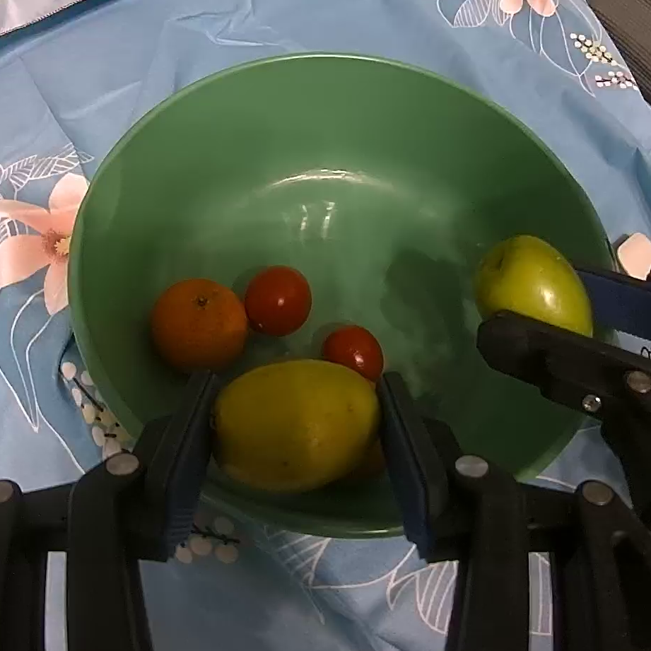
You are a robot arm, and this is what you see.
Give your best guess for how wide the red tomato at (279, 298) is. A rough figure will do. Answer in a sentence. To grasp the red tomato at (279, 298), the gripper must open about 3 cm.
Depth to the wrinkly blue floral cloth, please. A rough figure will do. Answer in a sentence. Relative to the camera, the wrinkly blue floral cloth sits at a depth of 11 cm.
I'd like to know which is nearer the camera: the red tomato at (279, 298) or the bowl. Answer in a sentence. Of the red tomato at (279, 298) and the bowl, the one in front from the camera's view is the red tomato.
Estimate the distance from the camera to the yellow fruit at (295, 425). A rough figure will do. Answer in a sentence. From the lens, the yellow fruit at (295, 425) is about 9 cm away.
